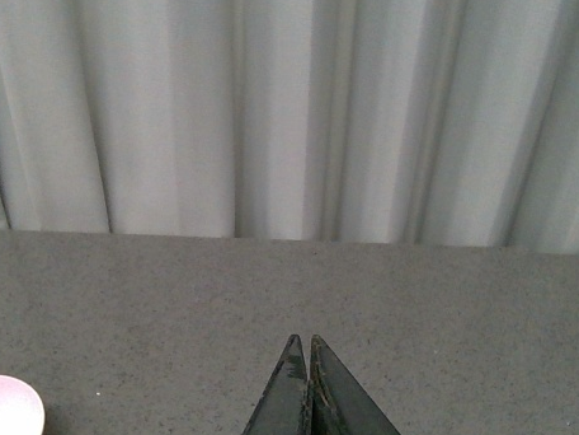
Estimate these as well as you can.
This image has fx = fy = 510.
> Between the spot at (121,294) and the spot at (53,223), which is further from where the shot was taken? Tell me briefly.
It would be the spot at (53,223).
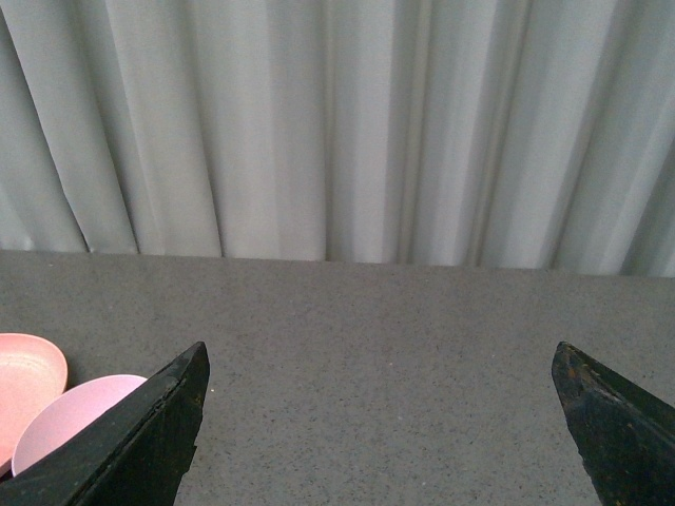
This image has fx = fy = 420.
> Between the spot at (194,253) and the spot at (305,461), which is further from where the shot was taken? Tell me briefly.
It would be the spot at (194,253).
